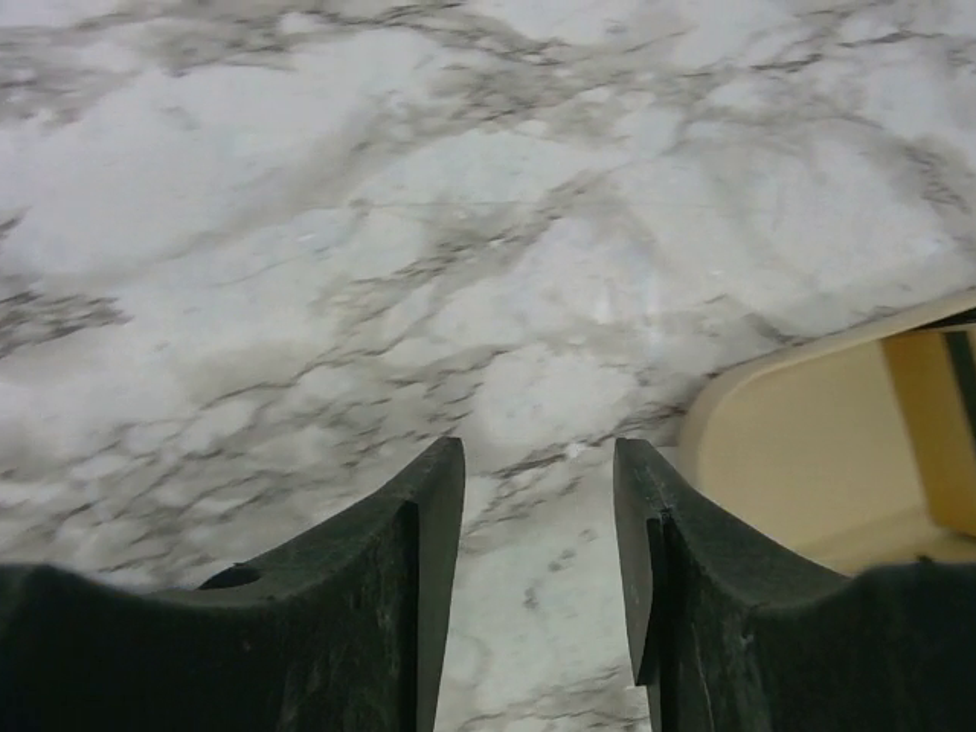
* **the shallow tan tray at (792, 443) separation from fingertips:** 6.7 in
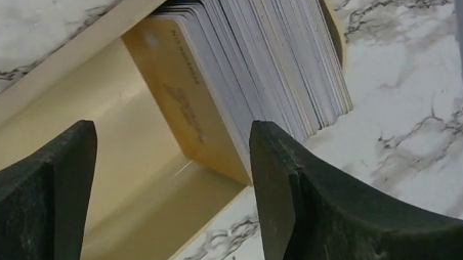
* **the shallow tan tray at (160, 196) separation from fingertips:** 3.8 in
